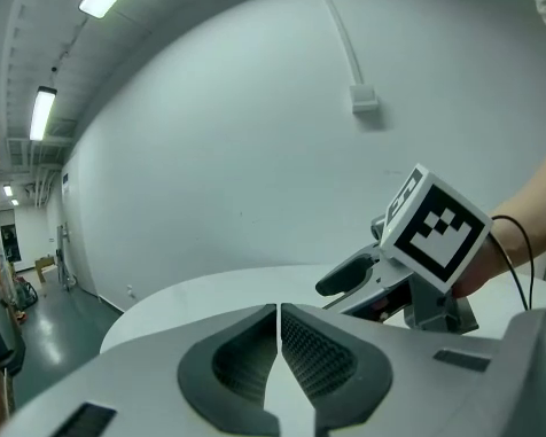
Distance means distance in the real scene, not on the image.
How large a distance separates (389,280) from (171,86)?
1.279m

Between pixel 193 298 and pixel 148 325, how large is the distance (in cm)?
15.3

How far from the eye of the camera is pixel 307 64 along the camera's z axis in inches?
21.63

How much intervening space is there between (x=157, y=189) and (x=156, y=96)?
605 mm

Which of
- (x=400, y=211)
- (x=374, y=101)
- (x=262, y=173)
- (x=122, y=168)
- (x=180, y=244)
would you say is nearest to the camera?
(x=400, y=211)

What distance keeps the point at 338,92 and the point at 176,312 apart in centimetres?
90.1

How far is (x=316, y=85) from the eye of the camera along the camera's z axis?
1.816ft

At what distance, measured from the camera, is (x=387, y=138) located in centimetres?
49.9

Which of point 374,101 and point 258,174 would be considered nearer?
point 374,101

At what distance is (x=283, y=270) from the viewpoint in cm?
62.1

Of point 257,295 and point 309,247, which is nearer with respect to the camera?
point 257,295

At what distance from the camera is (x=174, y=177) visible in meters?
0.845

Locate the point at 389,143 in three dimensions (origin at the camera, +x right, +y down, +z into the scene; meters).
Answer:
(0.395, -0.259, 0.499)

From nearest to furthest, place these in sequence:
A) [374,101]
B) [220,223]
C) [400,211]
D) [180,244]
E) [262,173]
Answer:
[400,211]
[374,101]
[262,173]
[220,223]
[180,244]

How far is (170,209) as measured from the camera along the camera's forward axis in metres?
0.887

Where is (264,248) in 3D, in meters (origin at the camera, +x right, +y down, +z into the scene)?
(-0.036, 0.124, 0.709)

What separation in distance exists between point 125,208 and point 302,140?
1330 mm

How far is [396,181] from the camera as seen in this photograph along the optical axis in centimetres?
50.7

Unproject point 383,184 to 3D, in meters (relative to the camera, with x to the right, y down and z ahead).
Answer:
(0.376, -0.120, 0.523)

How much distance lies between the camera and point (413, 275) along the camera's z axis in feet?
0.343

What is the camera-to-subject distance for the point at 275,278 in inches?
22.49

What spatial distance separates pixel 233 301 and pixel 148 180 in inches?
36.89
